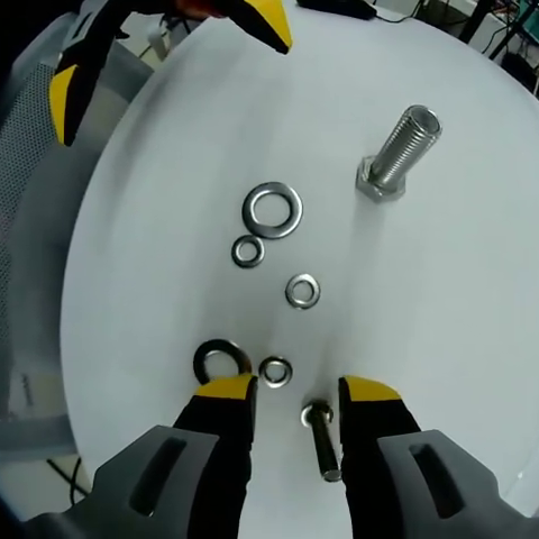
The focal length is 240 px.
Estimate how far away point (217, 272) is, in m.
0.135
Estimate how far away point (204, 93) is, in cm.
14.8
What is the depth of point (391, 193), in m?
0.127
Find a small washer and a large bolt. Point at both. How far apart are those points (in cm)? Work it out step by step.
Small washer: at (300, 303), depth ~ 13.2 cm
Large bolt: at (383, 171), depth ~ 11.5 cm
Gap in the image plane ~ 8.6 cm
Depth gap = 13.2 - 11.5 = 1.7 cm
Distance = sqrt(gap in the image plane**2 + depth gap**2) = sqrt(8.6**2 + 1.7**2) = 8.8 cm
